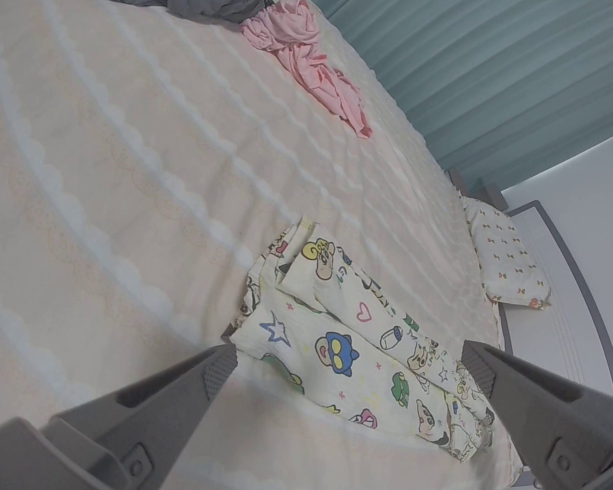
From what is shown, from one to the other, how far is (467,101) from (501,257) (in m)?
0.972

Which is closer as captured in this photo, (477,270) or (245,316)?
(245,316)

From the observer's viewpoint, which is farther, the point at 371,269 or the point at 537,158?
the point at 537,158

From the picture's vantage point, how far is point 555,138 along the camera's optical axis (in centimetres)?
96.7

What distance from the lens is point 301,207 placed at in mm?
280

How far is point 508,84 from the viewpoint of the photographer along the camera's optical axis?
90.6 cm

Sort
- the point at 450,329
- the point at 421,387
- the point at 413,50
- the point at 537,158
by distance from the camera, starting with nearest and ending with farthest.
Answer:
the point at 421,387, the point at 450,329, the point at 413,50, the point at 537,158

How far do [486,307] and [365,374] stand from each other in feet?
2.700

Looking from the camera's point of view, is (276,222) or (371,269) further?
(371,269)

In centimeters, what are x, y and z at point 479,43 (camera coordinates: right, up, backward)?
(91.9, 113.1, -83.4)

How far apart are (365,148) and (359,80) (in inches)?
16.54

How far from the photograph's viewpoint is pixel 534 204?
1.077m

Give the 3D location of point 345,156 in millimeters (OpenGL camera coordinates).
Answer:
(65, 157, -401)

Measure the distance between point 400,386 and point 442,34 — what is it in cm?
160.3

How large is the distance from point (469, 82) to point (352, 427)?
1654 mm

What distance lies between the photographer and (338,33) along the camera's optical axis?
860mm

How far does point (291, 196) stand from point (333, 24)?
1455 mm

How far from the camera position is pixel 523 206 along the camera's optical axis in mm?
1127

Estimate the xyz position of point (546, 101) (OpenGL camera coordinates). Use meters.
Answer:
(1.452, 0.889, -0.856)

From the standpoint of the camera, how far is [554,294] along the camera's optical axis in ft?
2.419

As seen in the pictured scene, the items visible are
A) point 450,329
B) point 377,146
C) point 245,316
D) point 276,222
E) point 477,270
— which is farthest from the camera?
point 477,270

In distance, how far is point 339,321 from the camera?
0.236 meters

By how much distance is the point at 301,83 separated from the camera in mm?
406
